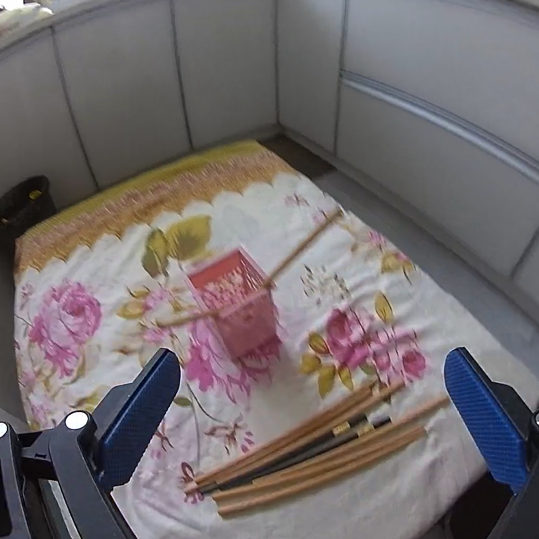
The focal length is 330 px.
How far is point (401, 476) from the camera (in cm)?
28.1
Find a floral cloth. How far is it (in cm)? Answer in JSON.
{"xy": [103, 299], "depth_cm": 42.1}
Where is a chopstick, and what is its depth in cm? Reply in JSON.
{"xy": [233, 509], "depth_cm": 25.2}
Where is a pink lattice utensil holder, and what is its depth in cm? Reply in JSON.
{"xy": [227, 284], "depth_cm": 38.7}
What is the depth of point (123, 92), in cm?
84.3
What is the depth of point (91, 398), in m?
0.32
